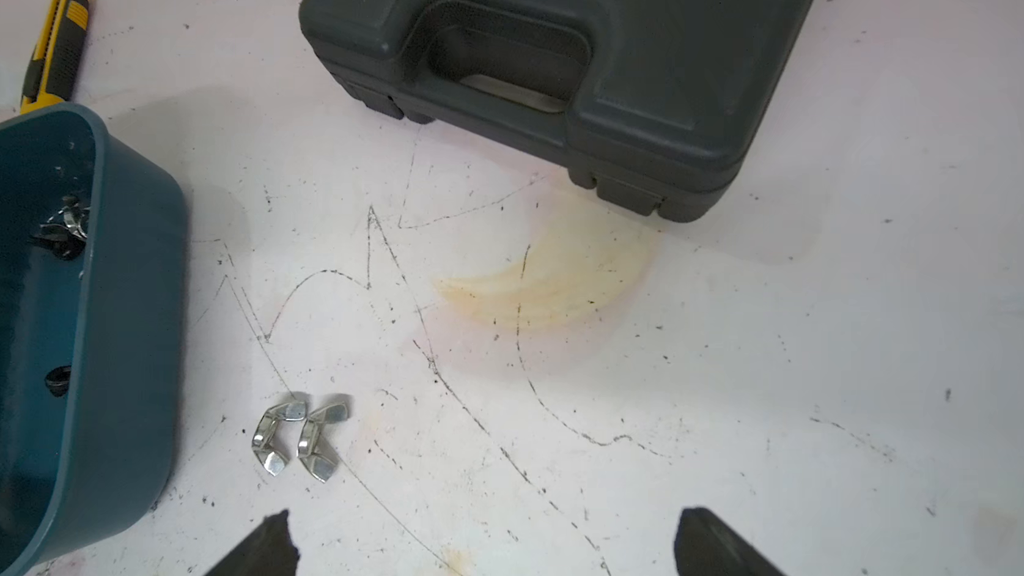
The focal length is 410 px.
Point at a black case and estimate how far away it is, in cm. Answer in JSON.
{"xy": [637, 38], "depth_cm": 16.6}
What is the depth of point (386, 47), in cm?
20.2
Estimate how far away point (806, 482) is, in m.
0.176
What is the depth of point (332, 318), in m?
0.246
